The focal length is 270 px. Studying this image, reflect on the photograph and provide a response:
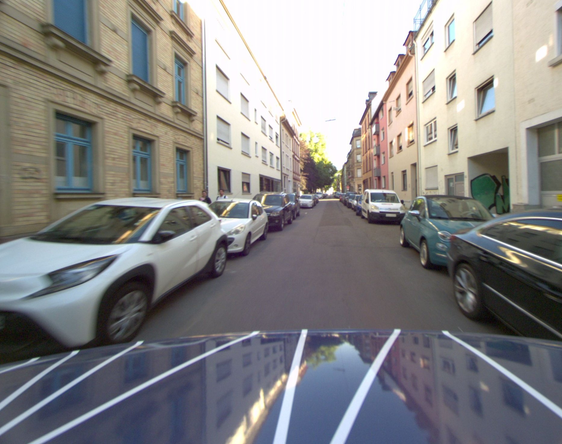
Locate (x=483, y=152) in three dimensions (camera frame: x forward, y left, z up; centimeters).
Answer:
(992, -806, 271)

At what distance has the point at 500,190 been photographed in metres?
10.9

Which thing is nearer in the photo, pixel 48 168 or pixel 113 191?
pixel 48 168

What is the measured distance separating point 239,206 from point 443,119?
12069mm

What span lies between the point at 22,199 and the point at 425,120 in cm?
1828

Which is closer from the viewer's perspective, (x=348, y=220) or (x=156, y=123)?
(x=156, y=123)

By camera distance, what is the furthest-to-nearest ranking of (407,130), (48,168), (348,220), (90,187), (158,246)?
(407,130) → (348,220) → (90,187) → (48,168) → (158,246)

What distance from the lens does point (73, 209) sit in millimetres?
6718

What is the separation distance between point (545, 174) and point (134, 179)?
41.6ft

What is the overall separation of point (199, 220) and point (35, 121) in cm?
405

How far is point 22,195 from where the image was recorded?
18.7 feet

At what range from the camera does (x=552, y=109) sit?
21.3ft

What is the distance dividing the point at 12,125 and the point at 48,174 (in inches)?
42.3

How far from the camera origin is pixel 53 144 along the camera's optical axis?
640cm

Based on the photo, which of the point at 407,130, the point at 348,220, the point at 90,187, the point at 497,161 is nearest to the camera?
the point at 90,187

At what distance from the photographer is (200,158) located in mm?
12630

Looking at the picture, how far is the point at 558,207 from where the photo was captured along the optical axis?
7118 mm

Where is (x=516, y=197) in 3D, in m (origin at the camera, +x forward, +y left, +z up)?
(8.32, -7.80, 0.78)

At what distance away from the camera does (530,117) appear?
732cm

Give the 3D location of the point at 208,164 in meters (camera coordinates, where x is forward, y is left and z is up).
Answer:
(13.45, 3.43, 2.83)

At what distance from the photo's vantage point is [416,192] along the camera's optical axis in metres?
19.5

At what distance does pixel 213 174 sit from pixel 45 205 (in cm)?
826

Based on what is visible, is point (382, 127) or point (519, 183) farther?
point (382, 127)
